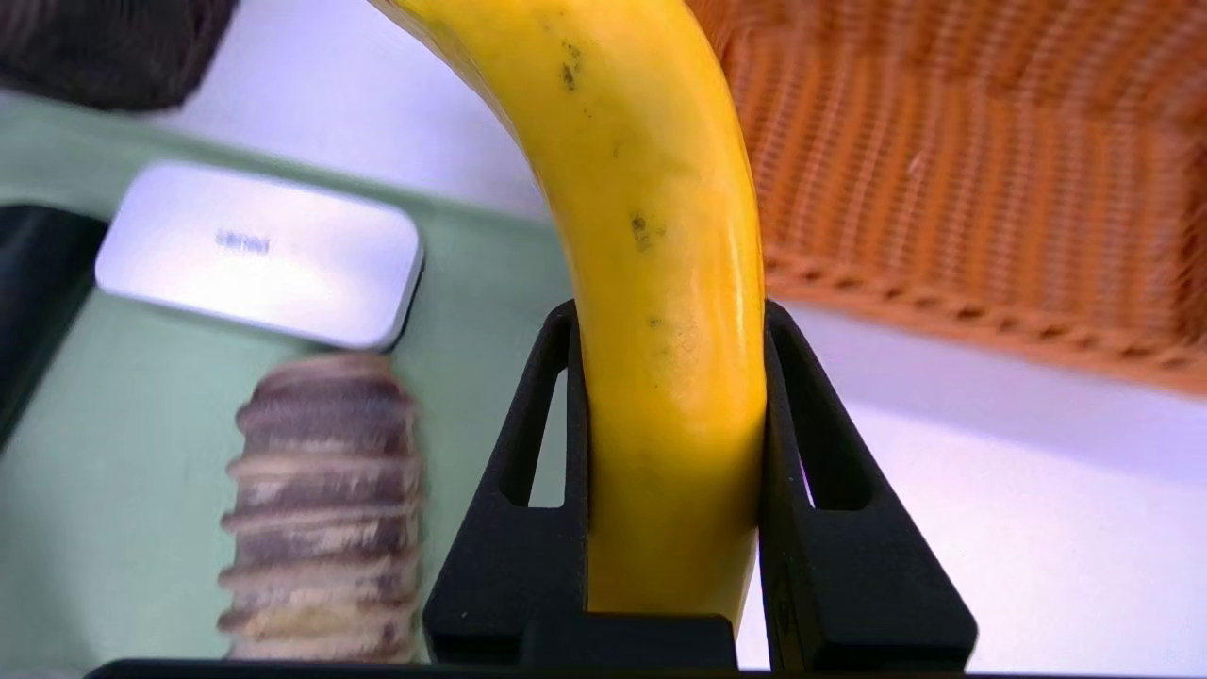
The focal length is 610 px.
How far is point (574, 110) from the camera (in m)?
0.078
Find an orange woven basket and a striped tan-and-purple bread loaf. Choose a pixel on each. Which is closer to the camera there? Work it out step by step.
Orange woven basket: at (978, 130), depth: about 28.4 cm
Striped tan-and-purple bread loaf: at (321, 581), depth: about 20.5 cm
Comparison: 20.5 < 28.4
Closer to the camera: striped tan-and-purple bread loaf
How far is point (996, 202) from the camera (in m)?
0.274
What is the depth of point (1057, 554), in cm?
24.6
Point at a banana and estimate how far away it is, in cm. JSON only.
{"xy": [592, 72], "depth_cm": 7.6}
